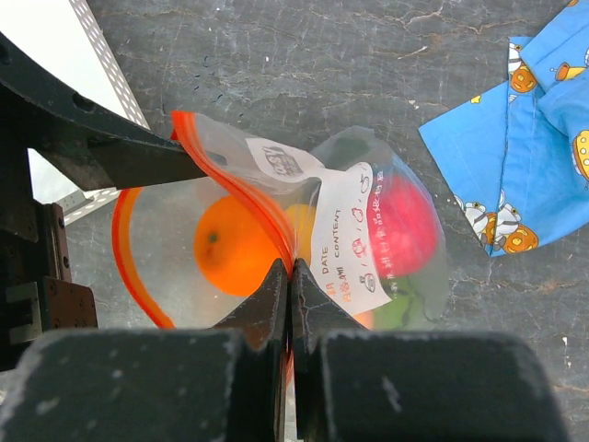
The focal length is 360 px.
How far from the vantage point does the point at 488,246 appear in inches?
14.49

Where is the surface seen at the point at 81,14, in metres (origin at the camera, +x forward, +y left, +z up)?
(0.335, 0.201, 0.196)

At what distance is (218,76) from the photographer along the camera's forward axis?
390mm

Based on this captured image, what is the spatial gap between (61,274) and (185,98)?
277 millimetres

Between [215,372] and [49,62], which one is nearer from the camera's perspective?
[215,372]

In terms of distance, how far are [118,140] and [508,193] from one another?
1.200ft

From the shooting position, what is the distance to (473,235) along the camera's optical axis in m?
0.37

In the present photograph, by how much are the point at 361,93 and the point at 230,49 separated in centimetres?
15.0

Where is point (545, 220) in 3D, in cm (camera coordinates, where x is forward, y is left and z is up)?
(35.2, -24.9, 0.2)

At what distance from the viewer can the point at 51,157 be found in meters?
0.15

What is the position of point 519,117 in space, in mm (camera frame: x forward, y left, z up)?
(368, -233, 108)

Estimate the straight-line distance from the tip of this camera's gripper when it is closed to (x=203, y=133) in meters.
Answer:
0.08

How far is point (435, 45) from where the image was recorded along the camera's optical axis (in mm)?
380

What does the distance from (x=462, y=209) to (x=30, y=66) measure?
1.202 feet

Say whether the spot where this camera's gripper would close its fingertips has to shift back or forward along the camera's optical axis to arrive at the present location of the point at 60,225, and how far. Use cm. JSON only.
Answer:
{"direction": "forward", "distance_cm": 2.7}

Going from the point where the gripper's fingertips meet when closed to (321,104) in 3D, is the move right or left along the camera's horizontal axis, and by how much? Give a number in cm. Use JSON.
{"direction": "right", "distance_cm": 3.1}

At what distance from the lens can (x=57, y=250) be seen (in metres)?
0.17

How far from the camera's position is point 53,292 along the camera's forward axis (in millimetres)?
139

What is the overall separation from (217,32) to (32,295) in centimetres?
35.1

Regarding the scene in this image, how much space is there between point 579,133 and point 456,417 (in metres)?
0.41

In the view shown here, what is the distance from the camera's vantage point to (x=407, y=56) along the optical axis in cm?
38.1

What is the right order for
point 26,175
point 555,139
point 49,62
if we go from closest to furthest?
point 26,175 < point 555,139 < point 49,62

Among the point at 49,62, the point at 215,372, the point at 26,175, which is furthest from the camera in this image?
the point at 49,62

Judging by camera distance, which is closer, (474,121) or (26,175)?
(26,175)

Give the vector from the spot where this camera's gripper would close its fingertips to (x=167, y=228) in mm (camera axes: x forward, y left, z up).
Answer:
(237, 134, 10)

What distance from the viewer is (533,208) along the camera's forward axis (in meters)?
0.36

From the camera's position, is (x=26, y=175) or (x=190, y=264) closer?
(x=26, y=175)
